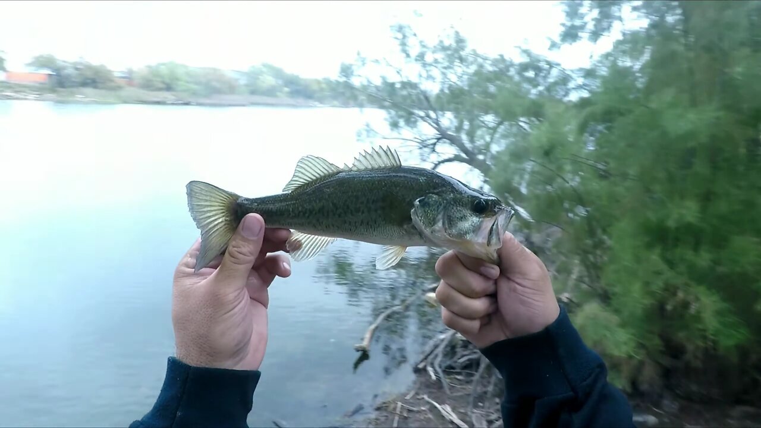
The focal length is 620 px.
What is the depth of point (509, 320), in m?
0.705
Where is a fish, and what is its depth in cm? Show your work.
Location: (359, 210)
Endpoints: (188, 208), (512, 213)
Size in pixels = sqrt((512 - 188)^2 + (213 - 208)^2) = 324 px
Real size ≈ 32.0 cm
Depth = focal length * real size / size in pixels = 620 * 32.0 / 324 = 61.2 cm
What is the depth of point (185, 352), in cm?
66.0
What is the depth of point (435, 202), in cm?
58.7
